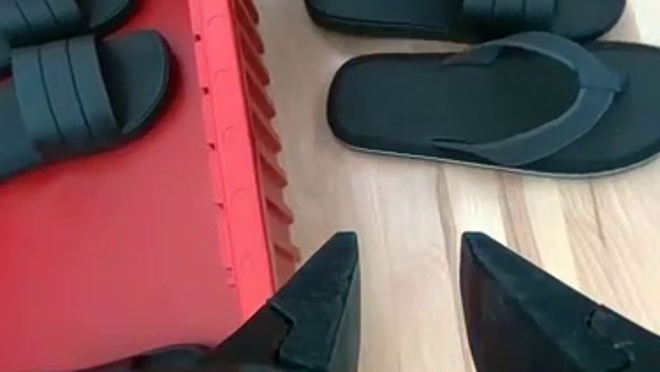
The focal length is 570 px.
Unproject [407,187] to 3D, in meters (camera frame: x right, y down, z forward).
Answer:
(0.064, 0.001, 0.466)

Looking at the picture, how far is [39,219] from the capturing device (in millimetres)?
503

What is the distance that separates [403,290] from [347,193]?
0.297 feet

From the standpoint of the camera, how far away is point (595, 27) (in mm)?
440

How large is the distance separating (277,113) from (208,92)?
0.203 m

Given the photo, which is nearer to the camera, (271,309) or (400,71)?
(271,309)

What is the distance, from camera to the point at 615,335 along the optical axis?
0.067 meters

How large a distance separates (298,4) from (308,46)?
45 mm

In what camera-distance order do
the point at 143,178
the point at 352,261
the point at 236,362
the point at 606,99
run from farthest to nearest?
the point at 143,178
the point at 606,99
the point at 352,261
the point at 236,362

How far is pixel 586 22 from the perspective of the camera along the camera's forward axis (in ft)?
1.444

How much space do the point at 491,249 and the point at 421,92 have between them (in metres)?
0.377

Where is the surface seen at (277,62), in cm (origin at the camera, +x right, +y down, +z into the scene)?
(-4.7, -11.2, 51.2)

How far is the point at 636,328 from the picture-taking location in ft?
0.222

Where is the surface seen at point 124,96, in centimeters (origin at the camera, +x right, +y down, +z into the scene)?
(-17.5, -7.7, 48.9)

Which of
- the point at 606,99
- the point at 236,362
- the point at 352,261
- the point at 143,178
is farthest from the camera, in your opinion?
the point at 143,178

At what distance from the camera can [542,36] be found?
423 mm

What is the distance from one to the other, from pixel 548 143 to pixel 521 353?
372 millimetres

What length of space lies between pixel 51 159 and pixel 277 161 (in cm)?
19.0

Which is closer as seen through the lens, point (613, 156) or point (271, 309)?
point (271, 309)

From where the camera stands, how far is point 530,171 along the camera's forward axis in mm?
434

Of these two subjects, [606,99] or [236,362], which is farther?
[606,99]

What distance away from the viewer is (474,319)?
0.310ft

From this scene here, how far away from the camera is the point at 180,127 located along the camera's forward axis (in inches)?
19.88
